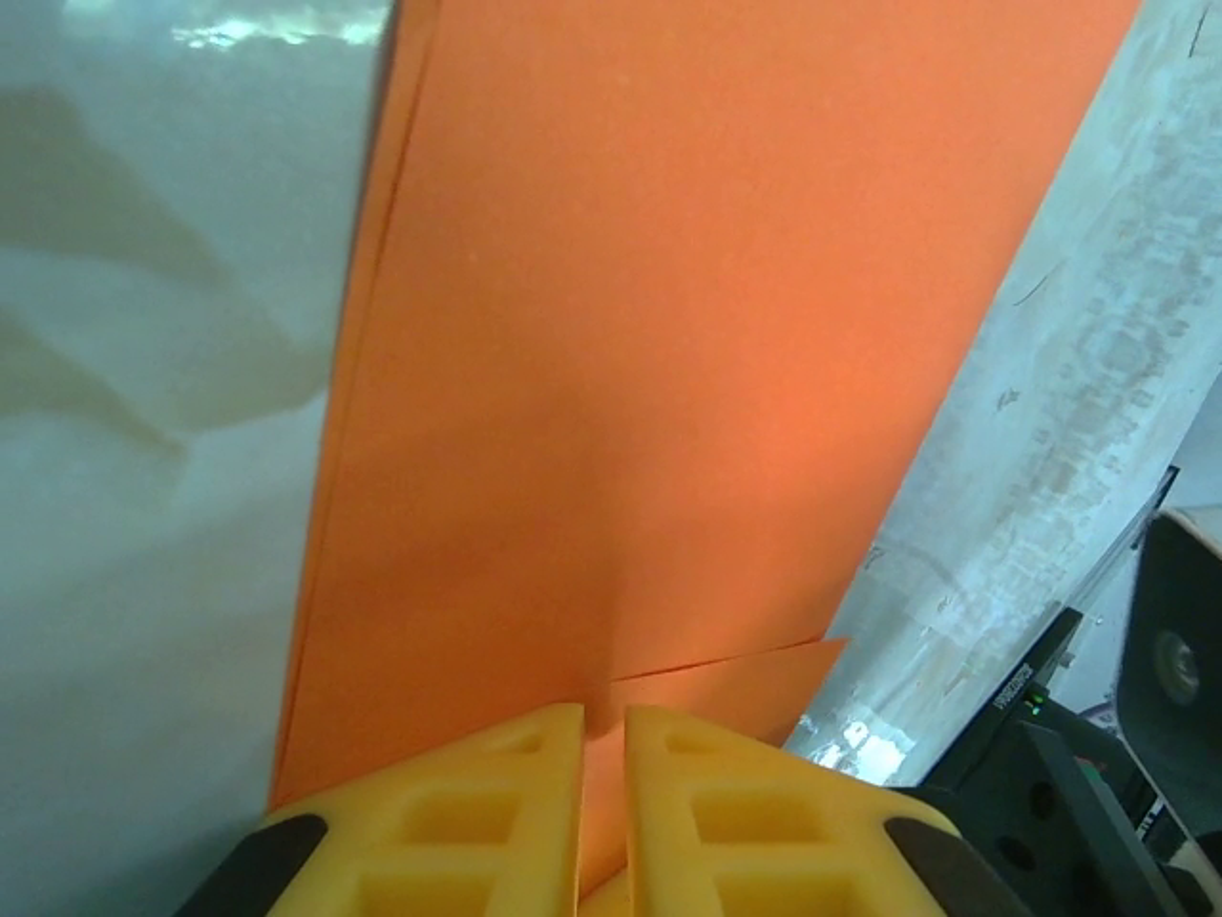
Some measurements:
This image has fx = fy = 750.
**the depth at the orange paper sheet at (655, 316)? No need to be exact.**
Depth: 71 mm.

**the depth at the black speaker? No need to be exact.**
101 mm from the camera.

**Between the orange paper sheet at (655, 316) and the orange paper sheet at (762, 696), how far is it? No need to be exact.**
Somewhere around 88 mm.

